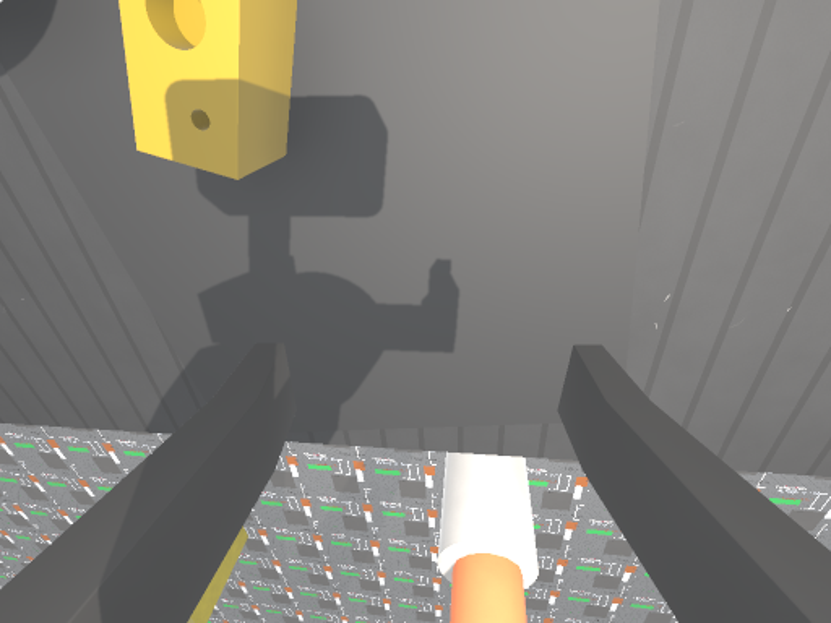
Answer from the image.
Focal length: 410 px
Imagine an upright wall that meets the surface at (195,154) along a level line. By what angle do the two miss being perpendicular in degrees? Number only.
0
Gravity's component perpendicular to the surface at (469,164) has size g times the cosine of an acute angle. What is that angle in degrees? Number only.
0
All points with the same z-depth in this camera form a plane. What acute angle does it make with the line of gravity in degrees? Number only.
57
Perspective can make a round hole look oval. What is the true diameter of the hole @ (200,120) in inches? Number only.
0.3
